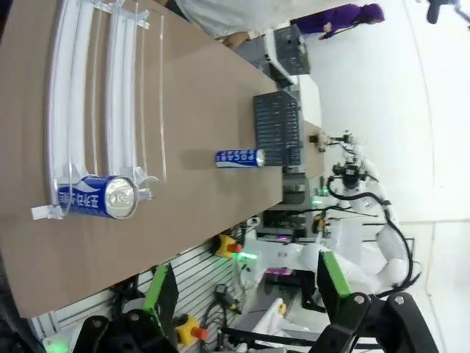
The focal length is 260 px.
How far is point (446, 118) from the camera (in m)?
3.326
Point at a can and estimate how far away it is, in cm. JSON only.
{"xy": [230, 158], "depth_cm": 73.1}
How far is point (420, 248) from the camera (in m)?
3.749
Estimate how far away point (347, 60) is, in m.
4.006
